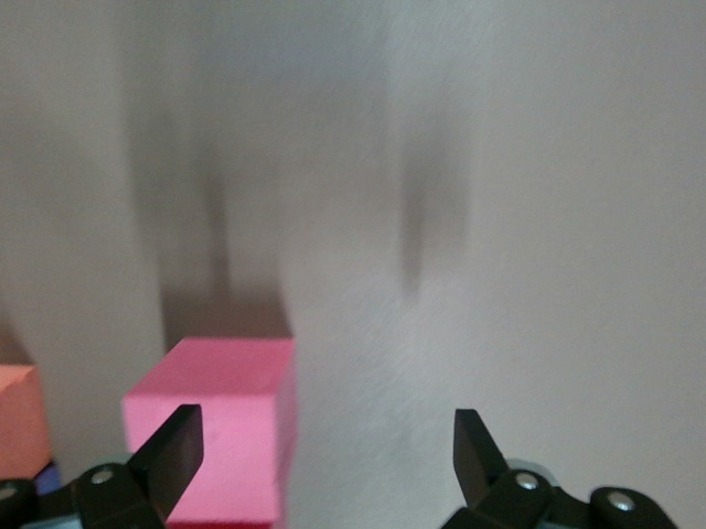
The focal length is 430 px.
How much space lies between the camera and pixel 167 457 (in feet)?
0.40

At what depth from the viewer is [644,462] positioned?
9.36 inches

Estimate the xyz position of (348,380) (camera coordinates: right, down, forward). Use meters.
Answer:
(-0.005, 0.059, 0.228)

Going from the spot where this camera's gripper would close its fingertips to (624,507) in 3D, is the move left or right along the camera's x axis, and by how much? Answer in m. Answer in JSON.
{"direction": "right", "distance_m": 0.070}

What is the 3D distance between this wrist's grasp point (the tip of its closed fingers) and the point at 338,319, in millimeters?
66

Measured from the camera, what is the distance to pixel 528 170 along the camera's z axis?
202mm

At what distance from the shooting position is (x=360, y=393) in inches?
9.03

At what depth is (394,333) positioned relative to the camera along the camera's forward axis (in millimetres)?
221

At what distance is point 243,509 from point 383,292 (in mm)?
113

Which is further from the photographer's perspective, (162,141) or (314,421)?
(314,421)

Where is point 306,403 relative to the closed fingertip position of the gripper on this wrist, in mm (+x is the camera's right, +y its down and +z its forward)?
(-17, 11, 67)

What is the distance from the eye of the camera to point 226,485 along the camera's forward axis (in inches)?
6.57

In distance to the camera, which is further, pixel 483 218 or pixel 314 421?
pixel 314 421

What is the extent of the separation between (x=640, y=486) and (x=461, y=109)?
232 millimetres

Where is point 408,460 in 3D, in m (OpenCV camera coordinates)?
(0.029, 0.107, 0.239)

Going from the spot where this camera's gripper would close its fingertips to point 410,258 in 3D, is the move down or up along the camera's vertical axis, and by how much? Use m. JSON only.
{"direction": "up", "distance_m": 0.068}

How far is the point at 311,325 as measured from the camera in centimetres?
22.1

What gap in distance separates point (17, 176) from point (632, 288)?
1.011ft

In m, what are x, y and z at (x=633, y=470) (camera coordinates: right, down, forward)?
(0.156, 0.113, 0.239)

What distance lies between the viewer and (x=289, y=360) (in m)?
0.20

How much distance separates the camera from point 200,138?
0.20 meters

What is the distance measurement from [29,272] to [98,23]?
0.13m

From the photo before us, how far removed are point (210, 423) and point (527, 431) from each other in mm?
169

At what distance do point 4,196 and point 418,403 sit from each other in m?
0.23

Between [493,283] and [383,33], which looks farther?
[493,283]
